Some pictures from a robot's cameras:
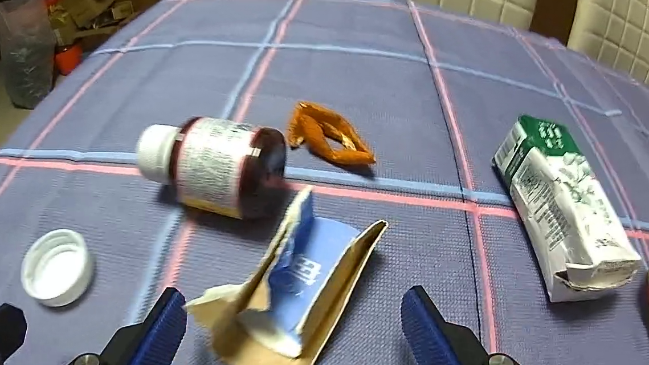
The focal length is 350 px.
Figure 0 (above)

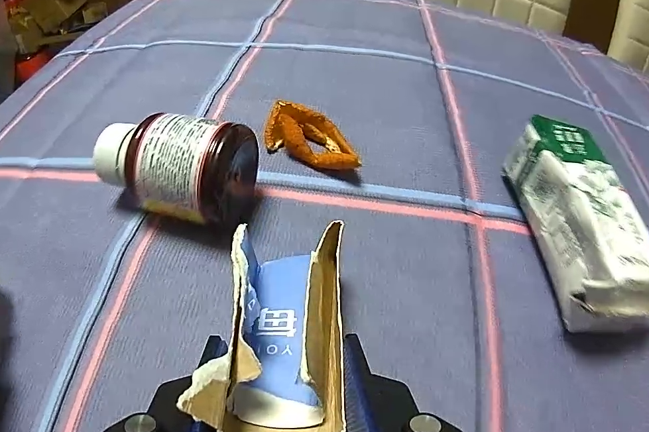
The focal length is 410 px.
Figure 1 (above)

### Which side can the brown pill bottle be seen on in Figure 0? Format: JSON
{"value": "left"}

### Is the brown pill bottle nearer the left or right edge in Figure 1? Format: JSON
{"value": "left"}

